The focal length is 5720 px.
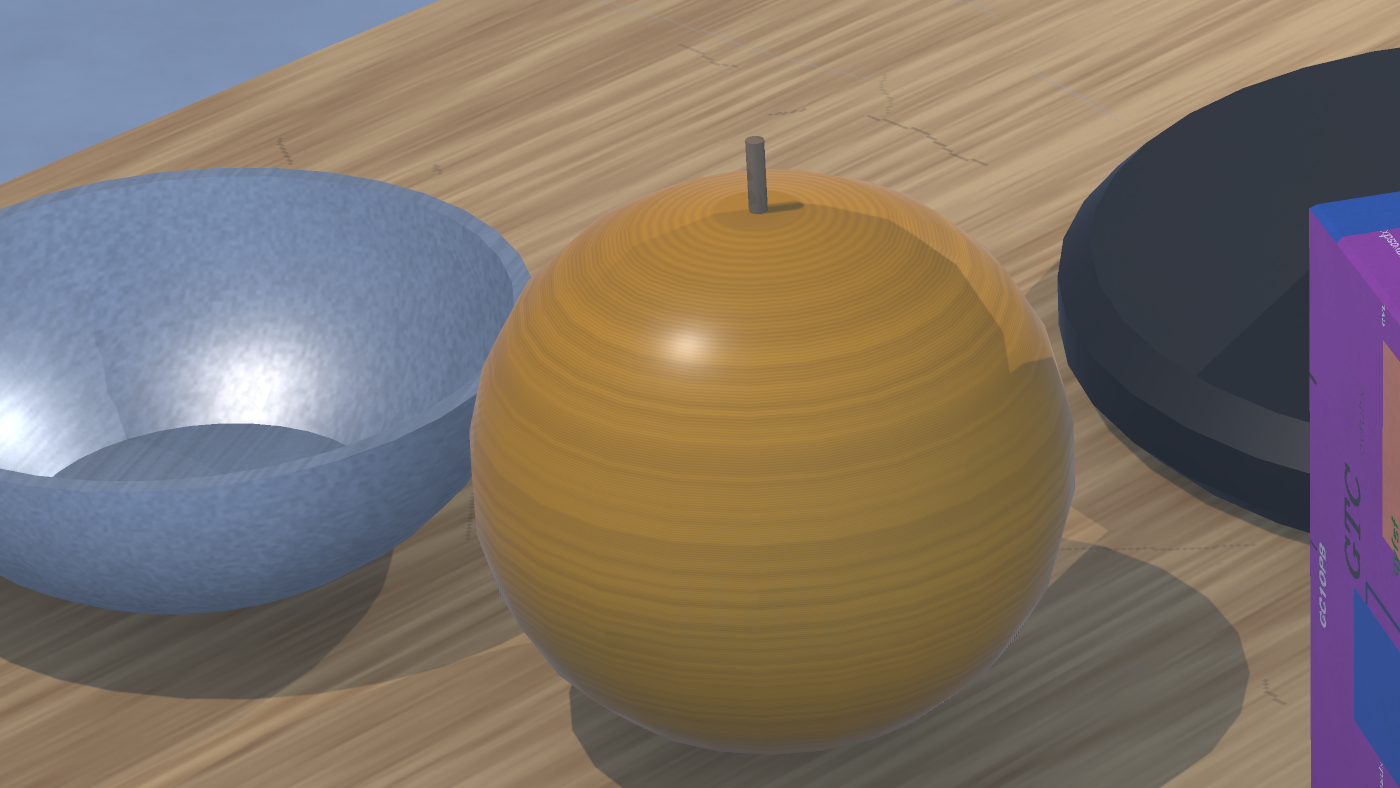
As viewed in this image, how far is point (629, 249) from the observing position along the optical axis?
0.748m

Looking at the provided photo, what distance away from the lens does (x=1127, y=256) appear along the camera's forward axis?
0.859 m

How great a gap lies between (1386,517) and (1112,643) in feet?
0.334

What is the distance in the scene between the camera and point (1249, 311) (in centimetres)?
84.1

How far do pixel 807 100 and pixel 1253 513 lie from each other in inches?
6.29

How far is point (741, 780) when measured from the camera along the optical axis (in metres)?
0.768

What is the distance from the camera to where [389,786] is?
0.771m

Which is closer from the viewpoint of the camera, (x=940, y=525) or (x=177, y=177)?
(x=940, y=525)

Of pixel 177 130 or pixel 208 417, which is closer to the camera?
pixel 208 417

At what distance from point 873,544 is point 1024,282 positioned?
0.551 feet

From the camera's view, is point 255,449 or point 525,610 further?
point 255,449

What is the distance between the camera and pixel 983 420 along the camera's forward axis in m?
0.739

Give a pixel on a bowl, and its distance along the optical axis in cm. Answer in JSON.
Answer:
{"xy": [234, 379], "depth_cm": 86.0}

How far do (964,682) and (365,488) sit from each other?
0.089 m

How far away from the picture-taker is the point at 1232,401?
0.818 m

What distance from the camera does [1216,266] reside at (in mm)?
854

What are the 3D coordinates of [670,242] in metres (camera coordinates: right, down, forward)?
(-0.004, -0.020, 0.747)

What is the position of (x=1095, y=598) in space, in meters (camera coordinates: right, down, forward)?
(0.056, 0.029, 0.805)
